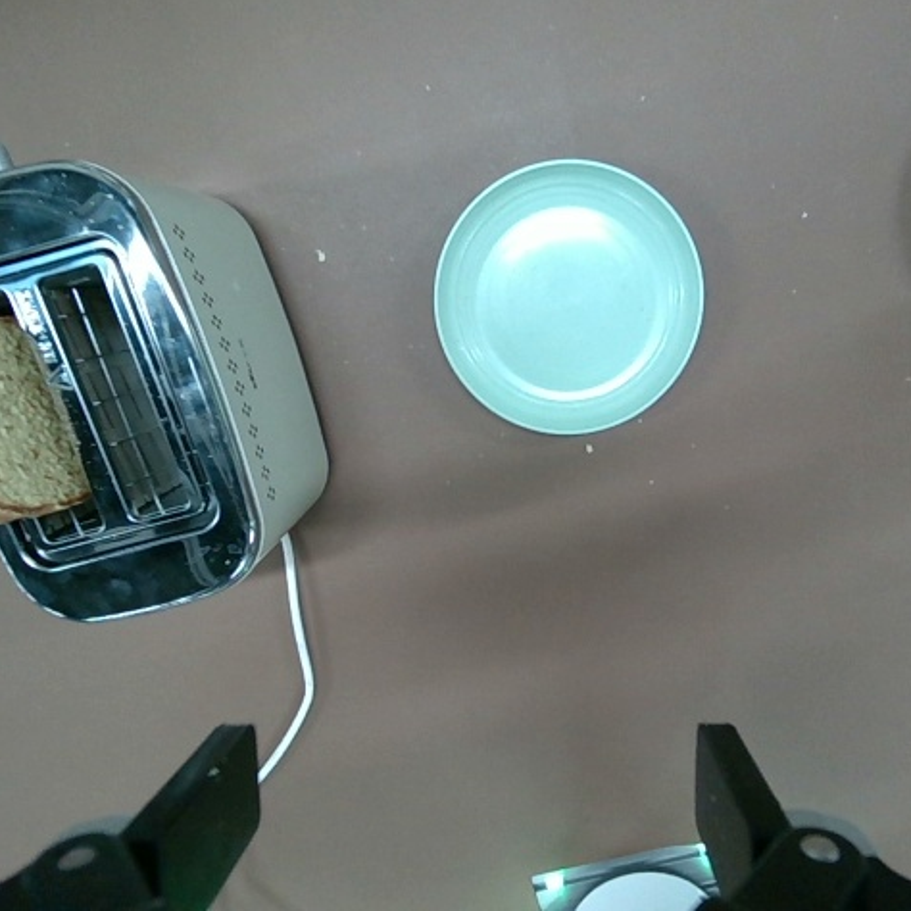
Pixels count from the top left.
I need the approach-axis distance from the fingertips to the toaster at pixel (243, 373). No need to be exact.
about 29 centimetres
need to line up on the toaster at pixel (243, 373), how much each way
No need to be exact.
16 centimetres to the left, then 9 centimetres up
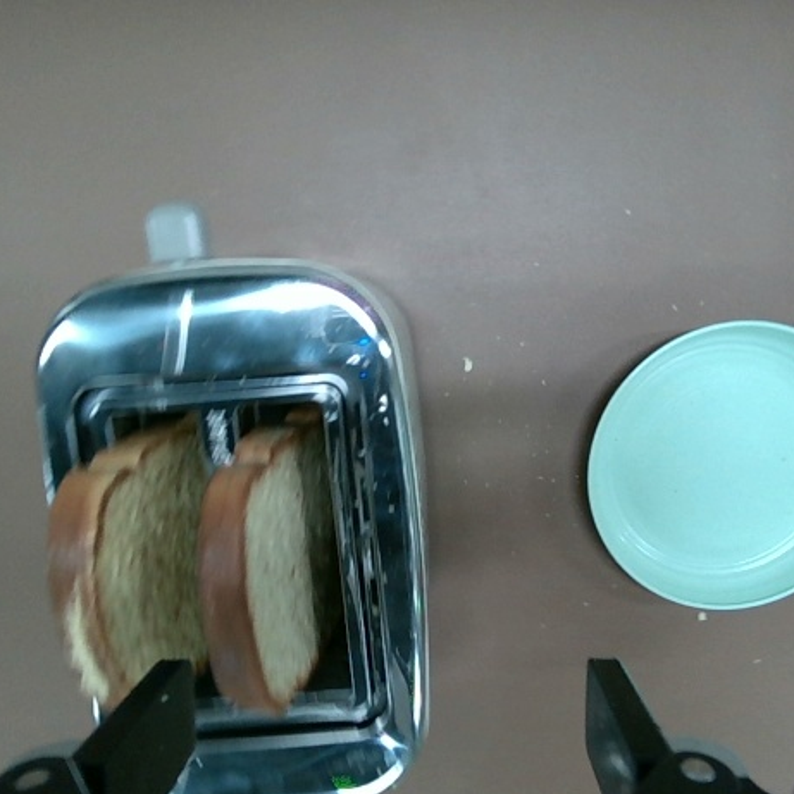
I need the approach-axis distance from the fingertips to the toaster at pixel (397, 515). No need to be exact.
about 12 centimetres
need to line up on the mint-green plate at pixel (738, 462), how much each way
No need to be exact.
22 centimetres to the right, then 1 centimetre up
